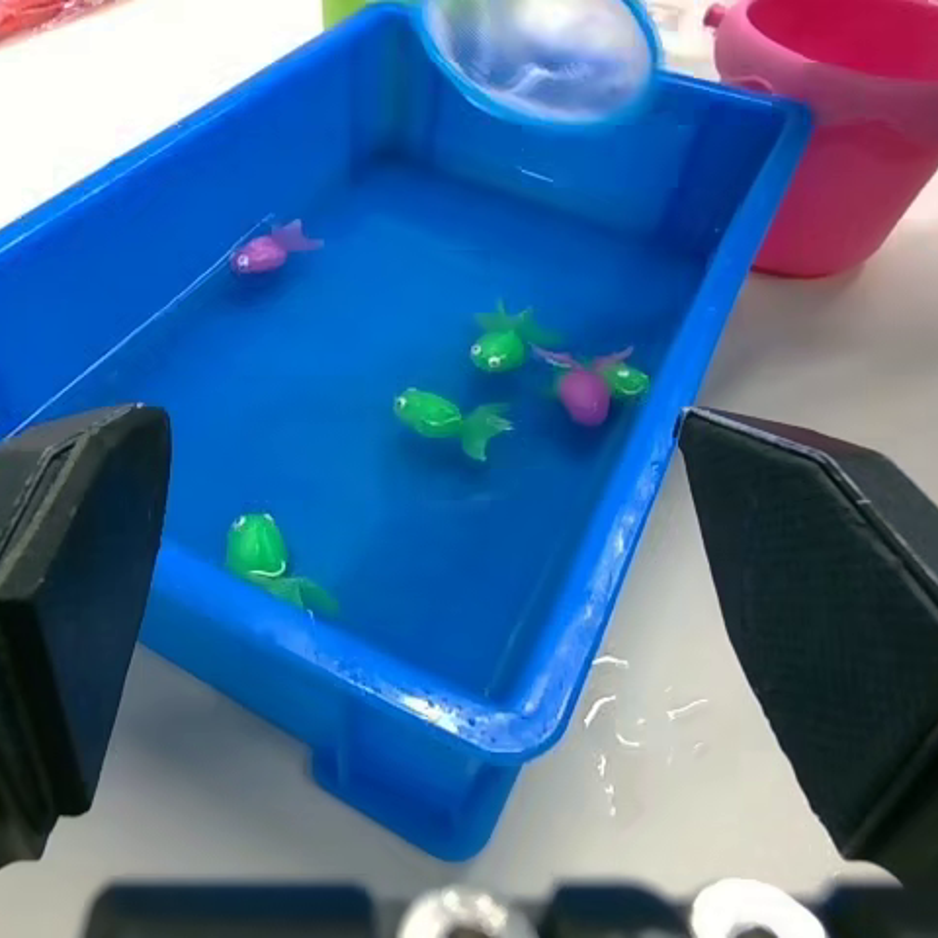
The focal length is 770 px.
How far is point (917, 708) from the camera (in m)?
0.059
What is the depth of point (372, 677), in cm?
13.2
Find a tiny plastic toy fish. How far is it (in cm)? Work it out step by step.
Position in the image: (448, 415)
Opposite edges: (397, 415), (497, 434)
Size in the image = √((497 - 397)² + (434 - 415)²) = 102 px
True size ≈ 3.4 cm
Depth = focal length × true size / size in the image = 770 × 3.4 / 102 = 25.7 cm
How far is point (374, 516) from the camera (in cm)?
24.3
